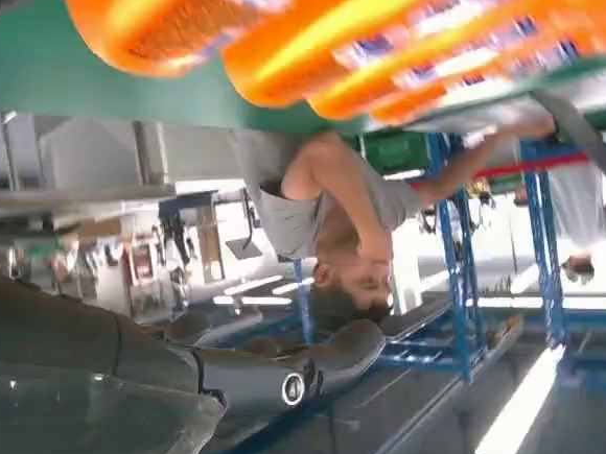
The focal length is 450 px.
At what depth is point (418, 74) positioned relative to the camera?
346 mm

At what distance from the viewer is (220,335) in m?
5.521

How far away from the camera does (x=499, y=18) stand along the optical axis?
28.4 centimetres

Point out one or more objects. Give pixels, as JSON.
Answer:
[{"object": "bottles", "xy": [362, 36]}]

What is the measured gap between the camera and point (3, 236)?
1111 millimetres

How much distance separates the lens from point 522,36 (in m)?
0.314
